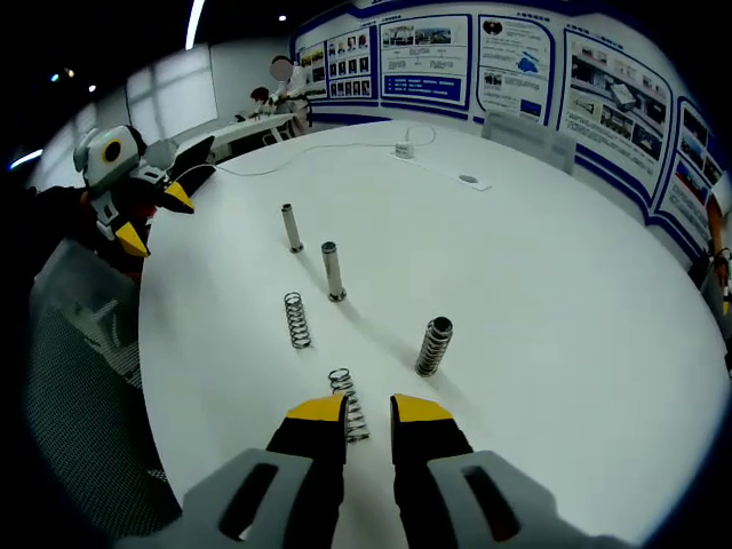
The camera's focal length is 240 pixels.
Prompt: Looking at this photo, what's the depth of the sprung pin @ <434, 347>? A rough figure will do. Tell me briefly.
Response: About 14 cm.

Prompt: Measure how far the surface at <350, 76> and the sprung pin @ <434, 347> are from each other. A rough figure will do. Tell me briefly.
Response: ~364 cm

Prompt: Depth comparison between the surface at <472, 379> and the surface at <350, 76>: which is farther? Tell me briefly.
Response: The farther one is the surface at <350, 76>.

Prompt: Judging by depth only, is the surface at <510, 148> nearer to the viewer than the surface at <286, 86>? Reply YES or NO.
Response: YES

